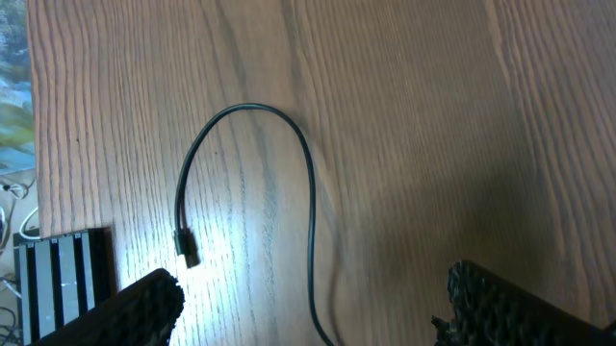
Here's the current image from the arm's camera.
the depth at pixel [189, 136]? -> Roughly 287 mm.
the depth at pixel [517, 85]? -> Roughly 287 mm.
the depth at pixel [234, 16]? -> Roughly 305 mm.
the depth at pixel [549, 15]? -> Roughly 297 mm.
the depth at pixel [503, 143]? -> Roughly 279 mm.
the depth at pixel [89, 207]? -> Roughly 279 mm.
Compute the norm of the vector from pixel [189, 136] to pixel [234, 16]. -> Roughly 127 mm.
